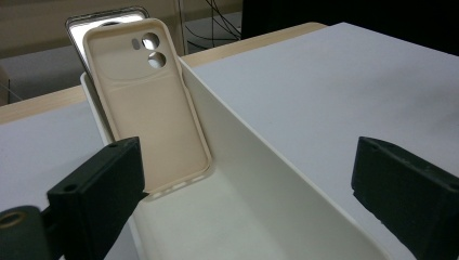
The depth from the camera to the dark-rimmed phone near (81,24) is 8.6 inches.
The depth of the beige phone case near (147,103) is 9.4 inches.
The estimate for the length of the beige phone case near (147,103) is 6.6 inches.
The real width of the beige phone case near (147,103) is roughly 3.3 inches.
